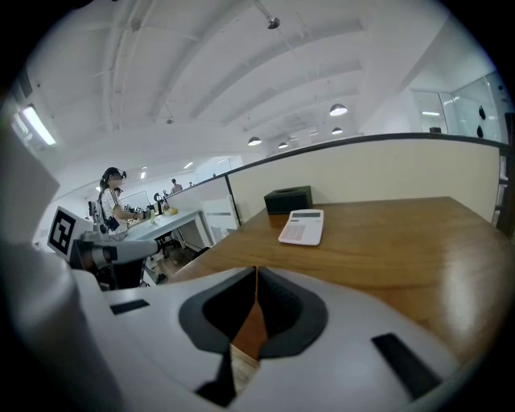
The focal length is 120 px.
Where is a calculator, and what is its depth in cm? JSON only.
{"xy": [302, 226], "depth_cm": 36.3}
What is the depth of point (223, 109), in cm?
322.9
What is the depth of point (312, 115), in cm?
374.8
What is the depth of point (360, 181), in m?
0.42
